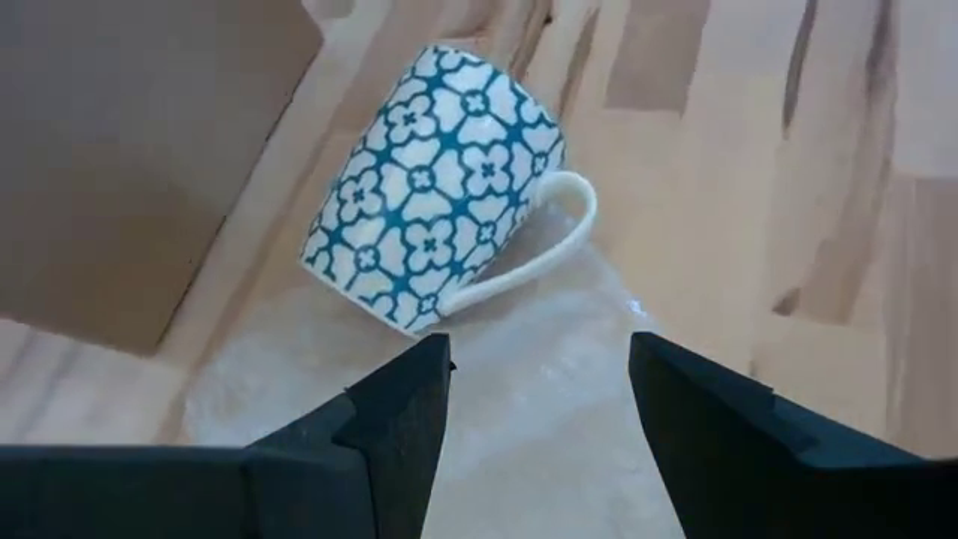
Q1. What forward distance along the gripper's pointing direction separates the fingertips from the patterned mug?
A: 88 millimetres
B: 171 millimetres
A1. A

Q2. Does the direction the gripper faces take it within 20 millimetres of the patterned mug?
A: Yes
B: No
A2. B

